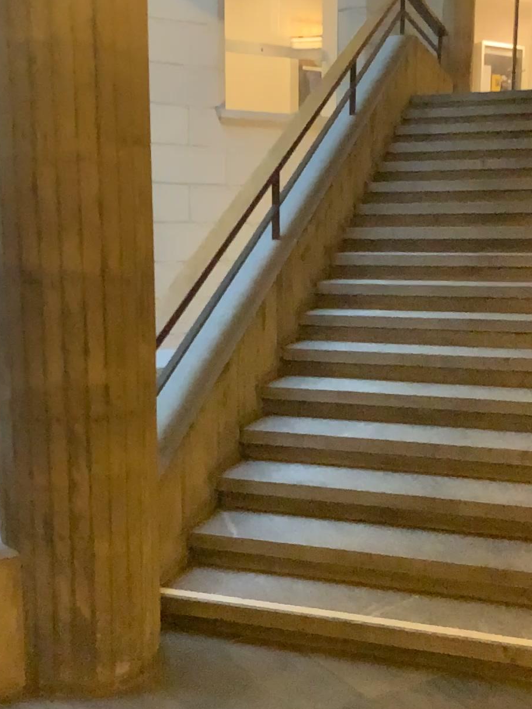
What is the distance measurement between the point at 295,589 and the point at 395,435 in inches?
38.7

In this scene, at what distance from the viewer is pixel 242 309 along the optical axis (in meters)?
4.54

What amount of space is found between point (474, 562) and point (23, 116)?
230 centimetres

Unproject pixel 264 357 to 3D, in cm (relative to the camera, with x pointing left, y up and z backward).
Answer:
(1, -1, -465)

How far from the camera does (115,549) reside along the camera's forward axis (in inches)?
120

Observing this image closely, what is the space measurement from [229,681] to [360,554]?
0.82 meters

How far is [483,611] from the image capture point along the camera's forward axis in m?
3.40

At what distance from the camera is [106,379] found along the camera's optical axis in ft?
9.74

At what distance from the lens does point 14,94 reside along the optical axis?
2828 mm

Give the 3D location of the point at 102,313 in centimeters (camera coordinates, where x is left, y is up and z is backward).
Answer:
(51, 13, -294)

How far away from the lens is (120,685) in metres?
3.07

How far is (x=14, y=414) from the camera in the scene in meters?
3.00

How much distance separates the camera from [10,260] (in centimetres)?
290

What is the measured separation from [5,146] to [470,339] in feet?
8.91

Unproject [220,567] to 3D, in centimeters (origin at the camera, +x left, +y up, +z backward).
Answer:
(18, -86, -375)

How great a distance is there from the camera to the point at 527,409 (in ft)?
14.2

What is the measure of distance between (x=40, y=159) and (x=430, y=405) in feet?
7.57
